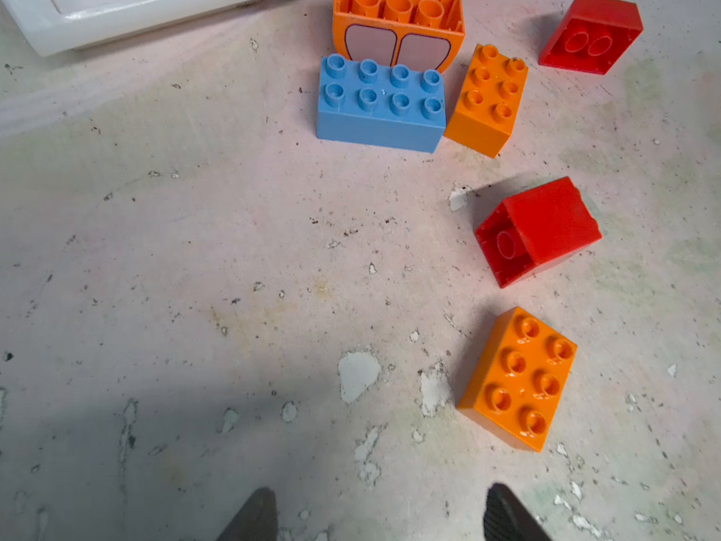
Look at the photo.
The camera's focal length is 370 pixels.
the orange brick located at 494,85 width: 1.2in.
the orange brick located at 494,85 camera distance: 7.9in.
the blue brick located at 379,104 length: 2.4in.
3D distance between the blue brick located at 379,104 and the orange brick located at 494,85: 2.6in.
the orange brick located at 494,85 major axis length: 2.0in.
